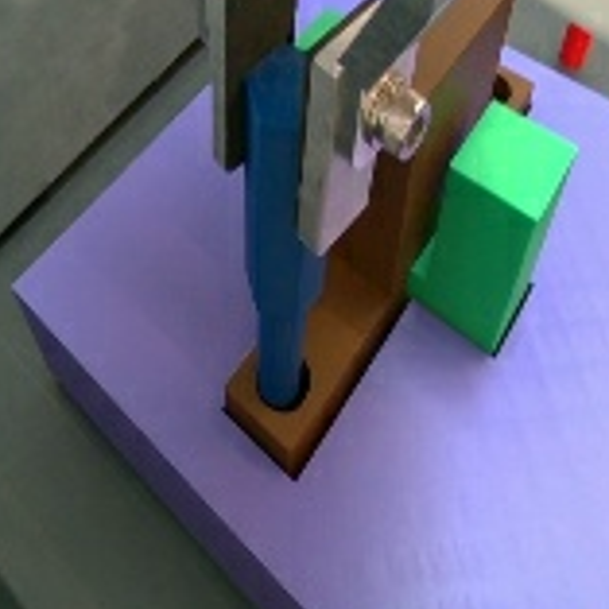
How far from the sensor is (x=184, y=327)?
0.771 ft

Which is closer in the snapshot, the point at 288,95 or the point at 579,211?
the point at 288,95

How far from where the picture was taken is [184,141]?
283 millimetres

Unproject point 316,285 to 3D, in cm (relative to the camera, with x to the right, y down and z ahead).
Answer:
(0.3, -0.4, 17.9)

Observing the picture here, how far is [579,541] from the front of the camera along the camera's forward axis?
201 millimetres

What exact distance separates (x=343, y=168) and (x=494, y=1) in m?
0.098

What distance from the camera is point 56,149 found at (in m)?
0.337

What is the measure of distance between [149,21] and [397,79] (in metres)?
0.298

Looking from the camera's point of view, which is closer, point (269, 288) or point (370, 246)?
point (269, 288)

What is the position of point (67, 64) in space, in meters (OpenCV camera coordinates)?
(-0.138, -0.105, 0.342)

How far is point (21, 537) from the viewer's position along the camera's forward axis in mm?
250

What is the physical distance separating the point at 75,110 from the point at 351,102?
27.6 centimetres

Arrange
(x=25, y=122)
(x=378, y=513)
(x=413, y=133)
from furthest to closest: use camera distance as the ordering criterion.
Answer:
(x=25, y=122) > (x=378, y=513) > (x=413, y=133)

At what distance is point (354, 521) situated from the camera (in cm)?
20.2

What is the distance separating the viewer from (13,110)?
0.323m

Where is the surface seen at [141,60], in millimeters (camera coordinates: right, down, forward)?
(-102, -114, 369)

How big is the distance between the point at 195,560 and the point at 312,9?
8.70 inches

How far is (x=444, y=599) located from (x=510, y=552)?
0.025 m

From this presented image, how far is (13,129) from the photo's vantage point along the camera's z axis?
0.323m

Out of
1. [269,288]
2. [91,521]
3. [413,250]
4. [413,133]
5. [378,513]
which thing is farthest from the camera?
[91,521]

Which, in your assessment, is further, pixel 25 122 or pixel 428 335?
pixel 25 122

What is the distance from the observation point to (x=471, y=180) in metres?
0.196

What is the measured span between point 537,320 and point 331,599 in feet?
0.372
